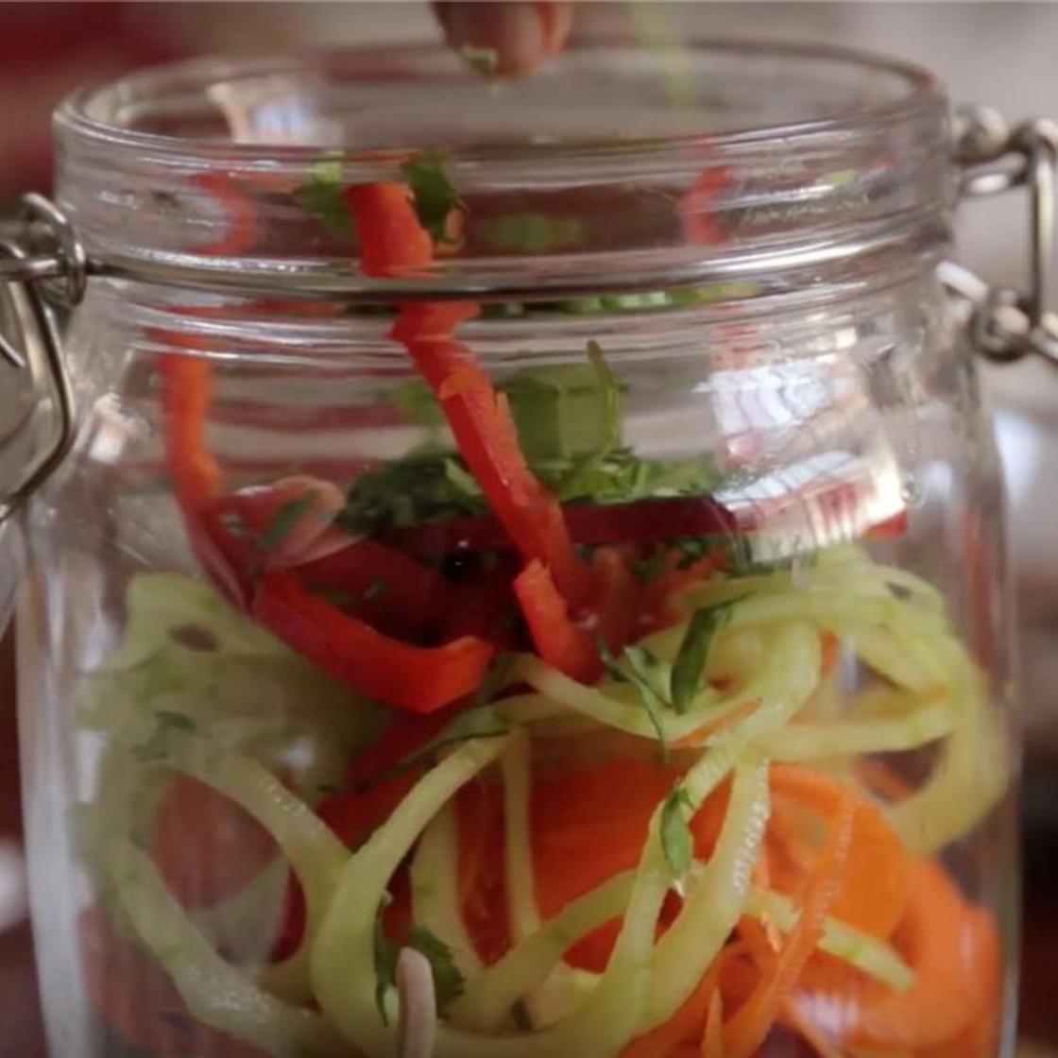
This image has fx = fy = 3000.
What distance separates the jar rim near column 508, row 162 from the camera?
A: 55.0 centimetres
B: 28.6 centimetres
B

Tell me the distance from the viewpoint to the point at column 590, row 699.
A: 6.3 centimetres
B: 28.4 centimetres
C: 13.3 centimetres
B

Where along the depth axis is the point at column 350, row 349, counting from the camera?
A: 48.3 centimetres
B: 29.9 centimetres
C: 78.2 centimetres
B

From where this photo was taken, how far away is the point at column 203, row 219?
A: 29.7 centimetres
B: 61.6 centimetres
A

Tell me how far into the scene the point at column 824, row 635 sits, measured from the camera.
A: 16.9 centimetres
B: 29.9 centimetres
B

